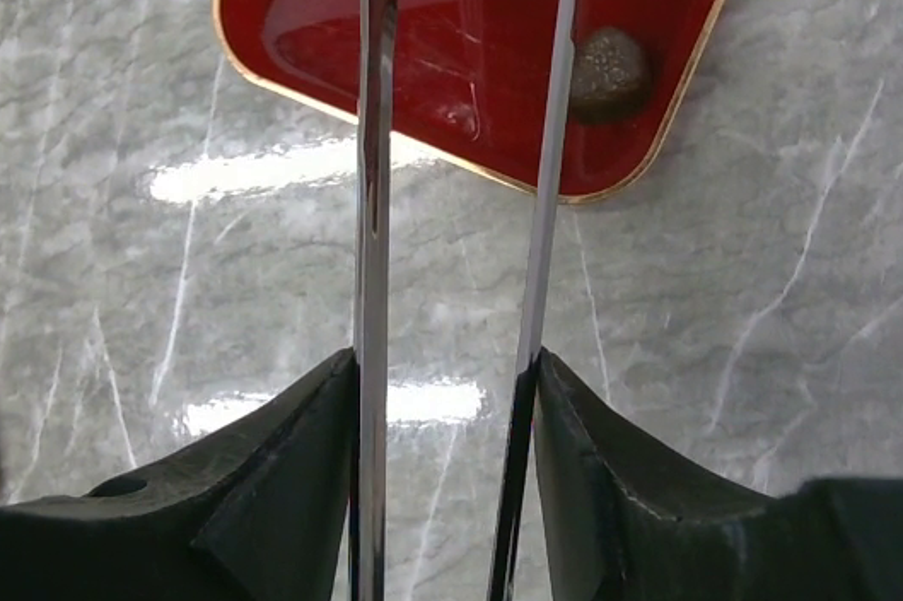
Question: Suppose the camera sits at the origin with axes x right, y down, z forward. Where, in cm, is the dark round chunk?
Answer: (4.7, -6.9, 22.0)

